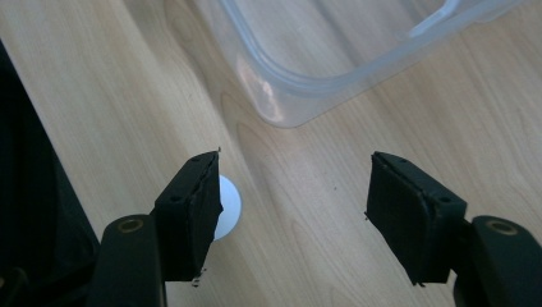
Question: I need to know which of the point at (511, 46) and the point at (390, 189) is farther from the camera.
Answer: The point at (511, 46).

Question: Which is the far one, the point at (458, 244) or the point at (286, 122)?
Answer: The point at (286, 122).

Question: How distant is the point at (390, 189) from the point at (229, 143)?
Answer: Approx. 15 cm.

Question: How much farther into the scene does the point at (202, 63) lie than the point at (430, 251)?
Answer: Approx. 16 cm.

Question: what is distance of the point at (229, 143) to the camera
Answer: Approx. 22 cm.

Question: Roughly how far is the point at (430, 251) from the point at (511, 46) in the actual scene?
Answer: Approx. 29 cm.

